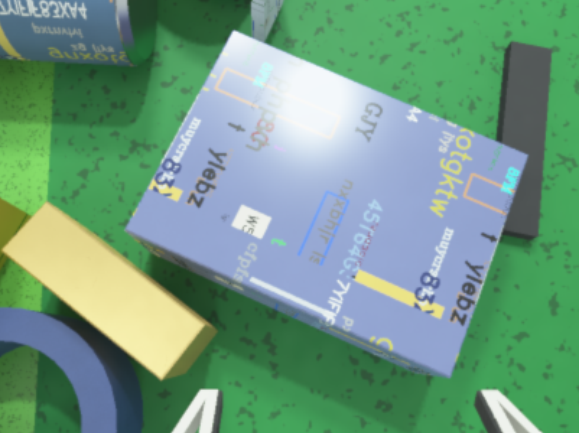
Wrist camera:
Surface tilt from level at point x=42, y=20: 61°
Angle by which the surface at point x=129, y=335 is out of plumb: 90°
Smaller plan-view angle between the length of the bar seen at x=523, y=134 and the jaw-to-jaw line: 79°
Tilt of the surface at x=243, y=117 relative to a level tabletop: 0°
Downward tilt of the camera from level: 75°
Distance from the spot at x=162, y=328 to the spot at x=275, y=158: 9.1 centimeters
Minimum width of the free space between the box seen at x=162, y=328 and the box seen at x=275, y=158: 1.0 centimeters
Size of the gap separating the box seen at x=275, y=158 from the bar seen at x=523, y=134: 0.5 centimeters
